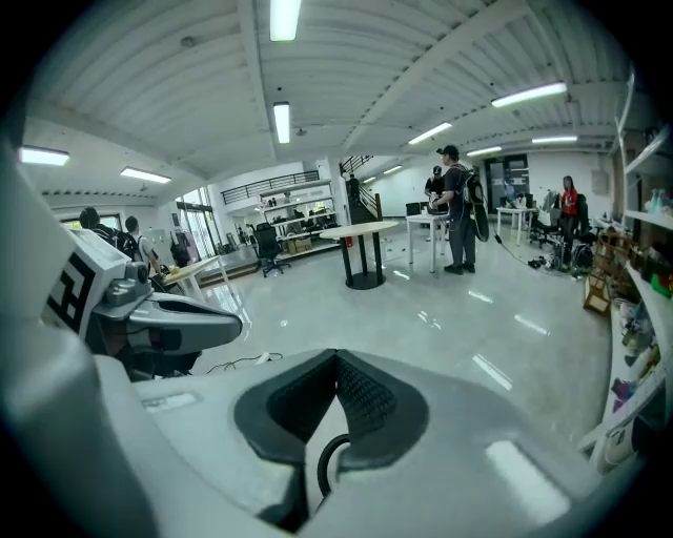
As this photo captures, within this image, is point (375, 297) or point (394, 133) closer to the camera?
point (375, 297)

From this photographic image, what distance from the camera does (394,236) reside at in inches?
177.00

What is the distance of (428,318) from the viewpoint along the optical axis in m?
1.26

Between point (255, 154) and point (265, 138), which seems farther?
point (255, 154)

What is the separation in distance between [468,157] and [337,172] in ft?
14.53

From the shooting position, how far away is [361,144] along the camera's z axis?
3.69 meters

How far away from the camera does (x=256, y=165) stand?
3455 mm

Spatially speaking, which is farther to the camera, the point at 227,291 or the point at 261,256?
the point at 261,256

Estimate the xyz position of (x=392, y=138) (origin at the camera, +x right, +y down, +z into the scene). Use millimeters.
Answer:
(1503, -3643, 3410)

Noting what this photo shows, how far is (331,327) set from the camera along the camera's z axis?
4.681 feet

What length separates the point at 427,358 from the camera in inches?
35.76

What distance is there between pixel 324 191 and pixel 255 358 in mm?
4746

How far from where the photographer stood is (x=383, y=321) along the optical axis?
137.5 centimetres

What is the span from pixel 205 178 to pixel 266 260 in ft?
9.38

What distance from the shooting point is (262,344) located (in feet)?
4.38

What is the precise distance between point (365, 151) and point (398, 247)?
3.01 meters

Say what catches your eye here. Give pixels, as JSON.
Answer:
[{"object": "hose", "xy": [324, 462]}]

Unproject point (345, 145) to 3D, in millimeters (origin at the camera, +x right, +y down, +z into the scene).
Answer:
(225, -3429, 3607)
